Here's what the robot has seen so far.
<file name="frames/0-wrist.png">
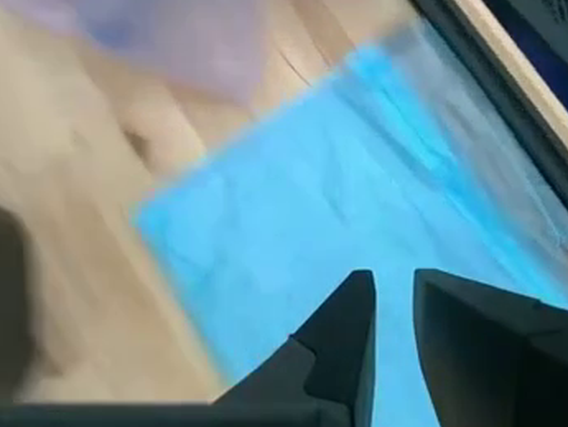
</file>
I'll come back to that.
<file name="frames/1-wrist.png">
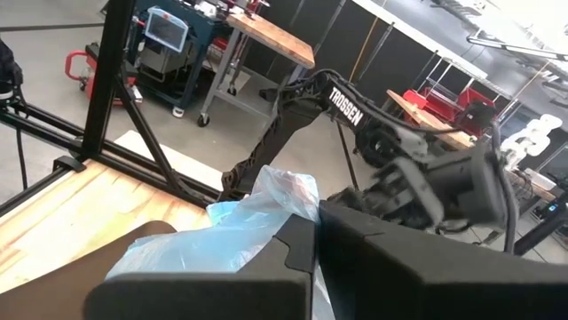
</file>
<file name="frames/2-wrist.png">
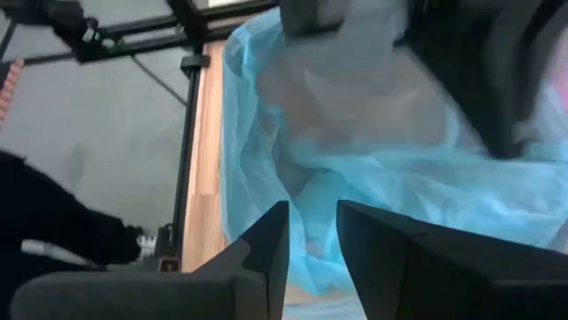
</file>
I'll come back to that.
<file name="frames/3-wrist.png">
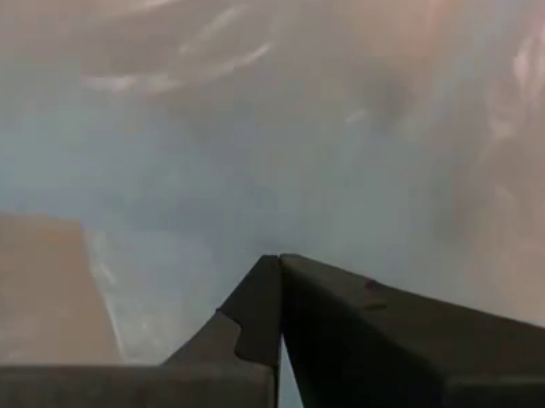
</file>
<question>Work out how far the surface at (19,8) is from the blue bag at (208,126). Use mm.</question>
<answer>133 millimeters</answer>
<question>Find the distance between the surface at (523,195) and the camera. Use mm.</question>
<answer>237 millimeters</answer>
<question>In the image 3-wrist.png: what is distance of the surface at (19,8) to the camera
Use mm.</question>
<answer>244 millimeters</answer>
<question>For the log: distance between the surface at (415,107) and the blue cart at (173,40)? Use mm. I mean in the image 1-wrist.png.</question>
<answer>2717 millimeters</answer>
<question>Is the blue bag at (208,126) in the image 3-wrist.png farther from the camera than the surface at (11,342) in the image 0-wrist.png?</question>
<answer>no</answer>
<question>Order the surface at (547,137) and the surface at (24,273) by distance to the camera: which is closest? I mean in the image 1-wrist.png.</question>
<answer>the surface at (24,273)</answer>
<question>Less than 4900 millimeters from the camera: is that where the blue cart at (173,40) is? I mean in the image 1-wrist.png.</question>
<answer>yes</answer>
